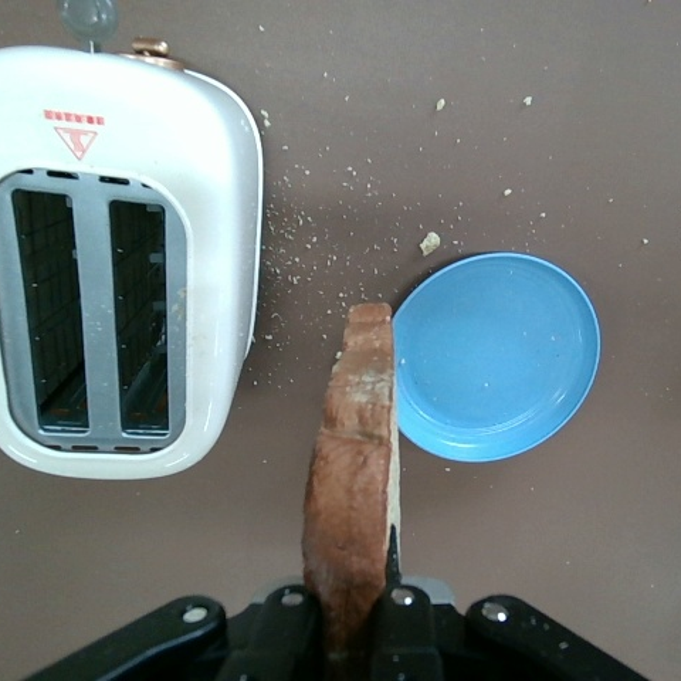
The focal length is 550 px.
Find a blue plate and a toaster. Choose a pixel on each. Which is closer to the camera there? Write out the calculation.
Blue plate: pixel (495, 336), depth ~ 48.7 cm
Toaster: pixel (101, 176), depth ~ 25.3 cm
Compare the depths: 25.3 < 48.7
Answer: toaster
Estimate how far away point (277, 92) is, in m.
0.391
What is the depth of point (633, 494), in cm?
59.3
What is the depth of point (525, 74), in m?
0.411
